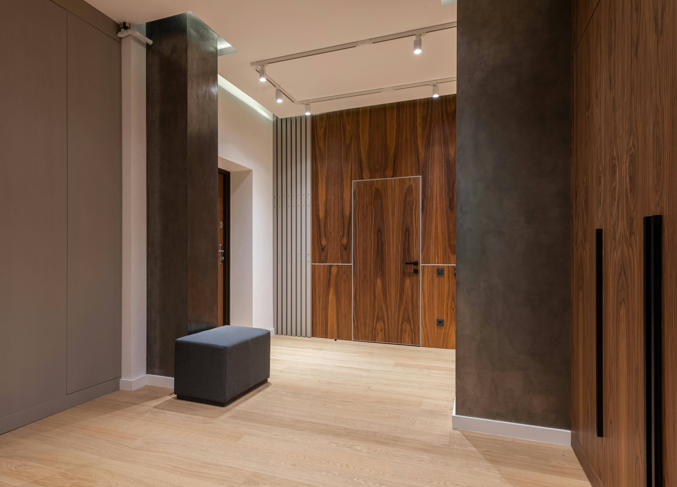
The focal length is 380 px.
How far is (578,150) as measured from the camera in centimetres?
216

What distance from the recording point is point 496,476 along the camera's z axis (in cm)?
198

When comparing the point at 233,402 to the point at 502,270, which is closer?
the point at 502,270

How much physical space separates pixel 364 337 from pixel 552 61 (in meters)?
3.79

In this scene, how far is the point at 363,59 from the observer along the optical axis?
3.74 meters

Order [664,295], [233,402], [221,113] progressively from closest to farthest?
[664,295], [233,402], [221,113]

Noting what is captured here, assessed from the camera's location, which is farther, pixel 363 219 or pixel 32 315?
pixel 363 219

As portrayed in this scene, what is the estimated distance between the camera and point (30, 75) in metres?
2.57

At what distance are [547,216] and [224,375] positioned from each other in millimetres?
2500

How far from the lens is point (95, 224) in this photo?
120 inches

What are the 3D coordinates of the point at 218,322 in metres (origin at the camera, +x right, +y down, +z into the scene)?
(-1.62, 1.06, 5.12)

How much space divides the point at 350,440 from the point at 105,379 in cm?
213

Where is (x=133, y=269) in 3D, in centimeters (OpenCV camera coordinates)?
(-177, 22, 328)

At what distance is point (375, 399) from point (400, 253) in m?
2.25

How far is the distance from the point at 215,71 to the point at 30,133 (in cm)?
165

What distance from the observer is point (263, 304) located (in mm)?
5324

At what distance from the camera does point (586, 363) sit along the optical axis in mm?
1989

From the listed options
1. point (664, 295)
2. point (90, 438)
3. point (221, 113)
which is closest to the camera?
point (664, 295)

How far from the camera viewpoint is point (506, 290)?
7.95 feet

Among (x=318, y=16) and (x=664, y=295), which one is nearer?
(x=664, y=295)

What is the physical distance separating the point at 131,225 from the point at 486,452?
3166 millimetres

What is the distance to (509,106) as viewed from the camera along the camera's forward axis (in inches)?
95.7

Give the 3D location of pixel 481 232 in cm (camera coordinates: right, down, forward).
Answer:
(94, -7, 248)
